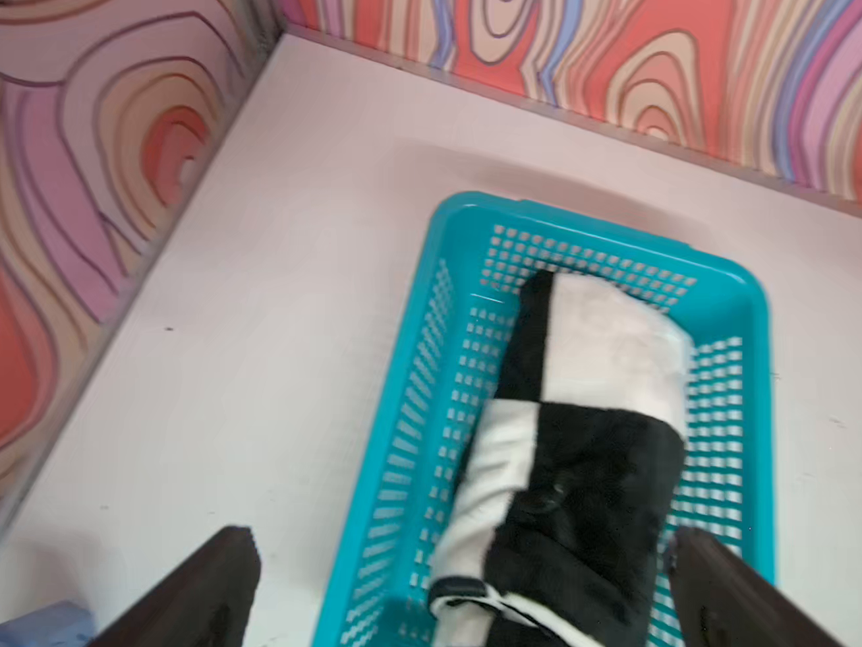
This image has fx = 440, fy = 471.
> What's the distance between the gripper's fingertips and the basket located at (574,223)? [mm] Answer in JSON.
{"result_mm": 286}
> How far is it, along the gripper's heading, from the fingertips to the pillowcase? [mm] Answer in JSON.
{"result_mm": 160}
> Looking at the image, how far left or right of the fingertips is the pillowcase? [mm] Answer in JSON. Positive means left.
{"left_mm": -77}
